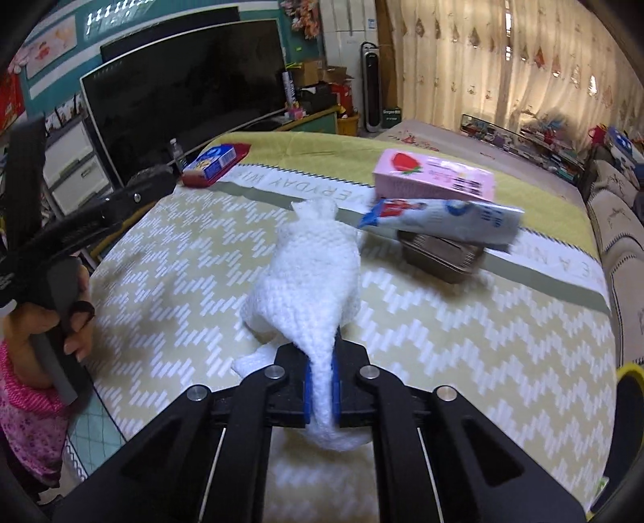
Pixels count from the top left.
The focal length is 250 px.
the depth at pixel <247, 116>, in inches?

62.6in

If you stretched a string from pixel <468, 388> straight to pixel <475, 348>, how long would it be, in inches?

1.2in

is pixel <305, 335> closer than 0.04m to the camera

no

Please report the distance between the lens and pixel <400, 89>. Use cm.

211.7cm

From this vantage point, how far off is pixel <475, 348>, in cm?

14.2cm

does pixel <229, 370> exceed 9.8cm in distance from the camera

yes

